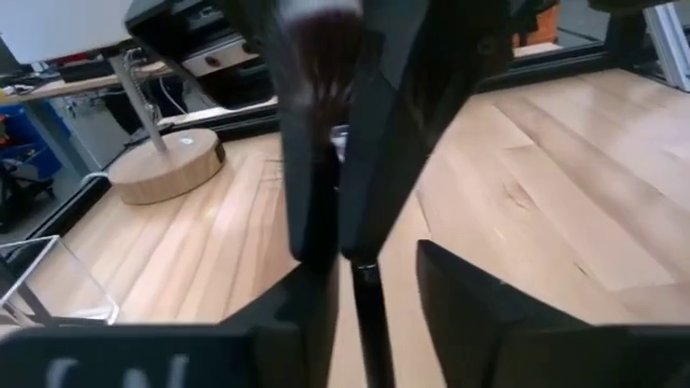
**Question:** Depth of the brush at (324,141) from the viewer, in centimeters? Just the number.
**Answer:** 7.7

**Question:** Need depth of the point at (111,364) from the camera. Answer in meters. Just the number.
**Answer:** 0.035

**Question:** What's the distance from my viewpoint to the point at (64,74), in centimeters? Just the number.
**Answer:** 167.0

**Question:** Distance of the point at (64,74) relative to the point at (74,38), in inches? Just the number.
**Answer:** 71.5

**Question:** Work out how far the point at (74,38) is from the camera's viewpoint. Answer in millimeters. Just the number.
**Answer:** 314

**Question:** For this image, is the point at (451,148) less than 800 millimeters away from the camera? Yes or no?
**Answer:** yes

